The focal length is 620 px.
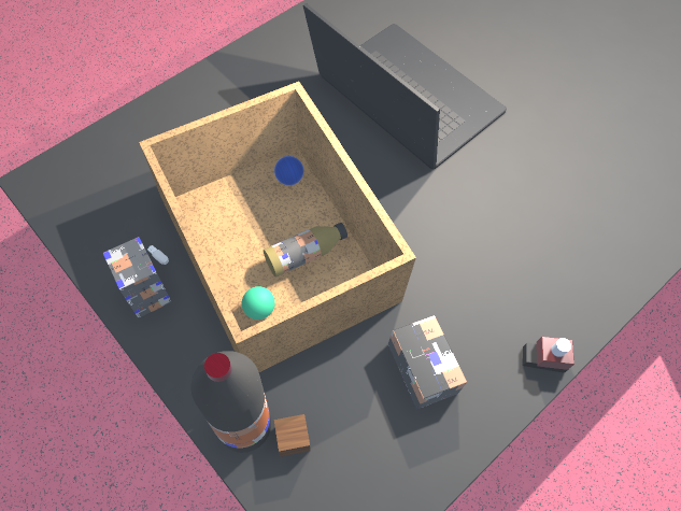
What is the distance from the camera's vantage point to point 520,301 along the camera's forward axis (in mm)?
1109

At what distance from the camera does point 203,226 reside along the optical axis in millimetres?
1151

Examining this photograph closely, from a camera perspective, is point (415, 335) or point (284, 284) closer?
point (415, 335)

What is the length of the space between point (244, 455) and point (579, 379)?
1093 millimetres

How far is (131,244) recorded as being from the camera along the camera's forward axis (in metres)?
0.995

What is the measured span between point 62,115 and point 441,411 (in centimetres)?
168.3

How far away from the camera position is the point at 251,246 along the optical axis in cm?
113.5

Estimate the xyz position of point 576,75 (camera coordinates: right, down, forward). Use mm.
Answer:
(516, -394, 1366)

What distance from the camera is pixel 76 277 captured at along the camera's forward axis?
109.7 cm

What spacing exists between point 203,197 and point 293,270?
0.234 meters

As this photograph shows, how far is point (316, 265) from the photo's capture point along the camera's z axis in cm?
112.3

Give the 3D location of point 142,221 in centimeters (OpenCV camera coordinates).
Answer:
(-37.3, -6.5, 115.5)

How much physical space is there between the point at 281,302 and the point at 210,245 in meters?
0.175

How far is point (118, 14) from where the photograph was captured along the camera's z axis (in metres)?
2.289

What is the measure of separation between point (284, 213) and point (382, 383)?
37.0cm

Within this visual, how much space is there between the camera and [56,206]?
1163 millimetres

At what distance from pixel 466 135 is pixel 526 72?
0.790 ft

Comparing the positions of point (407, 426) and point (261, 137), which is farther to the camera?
point (261, 137)

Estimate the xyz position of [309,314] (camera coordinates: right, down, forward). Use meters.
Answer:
(-0.047, 0.089, 0.923)

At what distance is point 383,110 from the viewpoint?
47.39 inches
